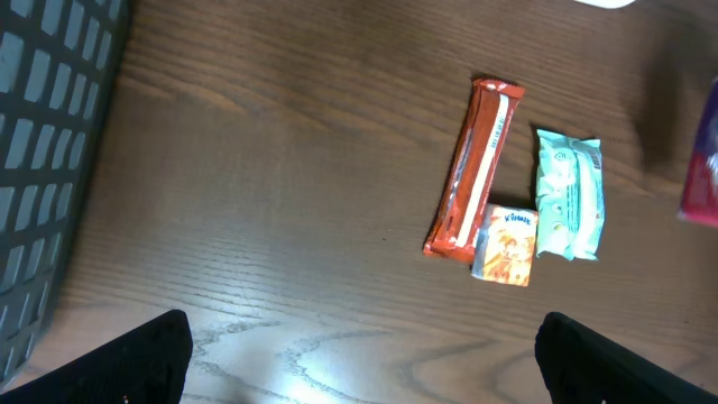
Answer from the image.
> Would panning the wrist camera slightly right bring the mint-green sachet at (569, 178) nearer the image centre?
a) yes
b) no
a
> Suppose a light puff of air blows the mint-green sachet at (569, 178) slightly toward the camera's left. Do the mint-green sachet at (569, 178) and the pink-and-purple packet at (699, 203) end up closer together or further apart?
a) further apart
b) closer together
a
